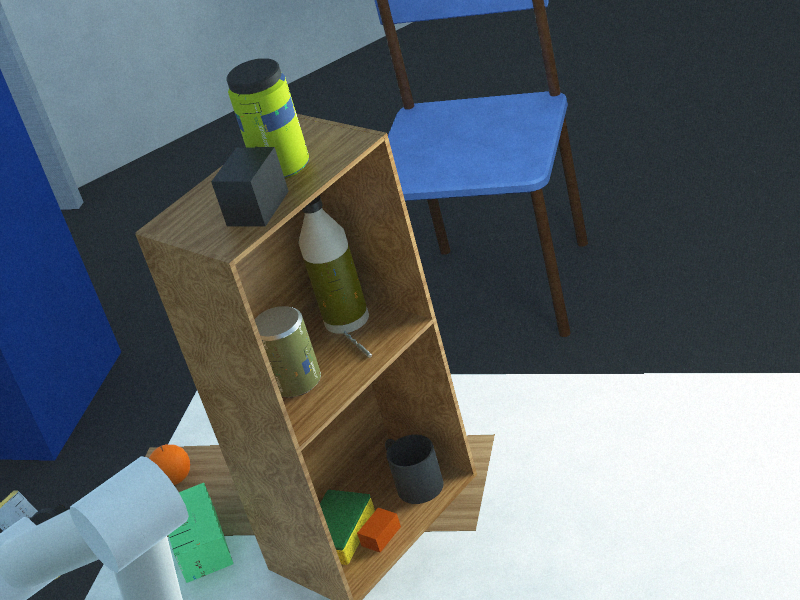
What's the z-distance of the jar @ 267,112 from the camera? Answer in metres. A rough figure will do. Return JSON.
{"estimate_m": 1.9}
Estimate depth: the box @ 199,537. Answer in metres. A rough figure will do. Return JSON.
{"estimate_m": 2.2}
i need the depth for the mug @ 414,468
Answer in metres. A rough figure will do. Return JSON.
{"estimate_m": 2.2}
